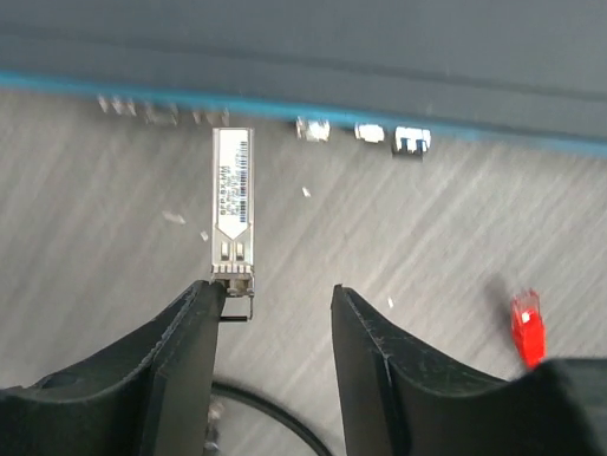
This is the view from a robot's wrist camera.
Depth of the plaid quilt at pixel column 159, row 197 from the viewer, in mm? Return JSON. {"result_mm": null}
